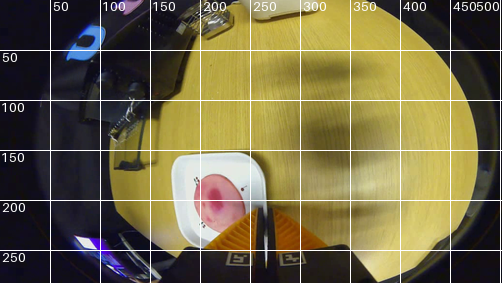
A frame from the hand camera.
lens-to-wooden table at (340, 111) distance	12.7 cm
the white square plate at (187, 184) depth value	20.6 cm
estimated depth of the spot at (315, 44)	14.6 cm
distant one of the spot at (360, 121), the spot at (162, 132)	The spot at (162, 132)
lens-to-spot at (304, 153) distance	13.9 cm
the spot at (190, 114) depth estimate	22.9 cm
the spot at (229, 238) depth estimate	8.8 cm
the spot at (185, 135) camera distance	22.7 cm
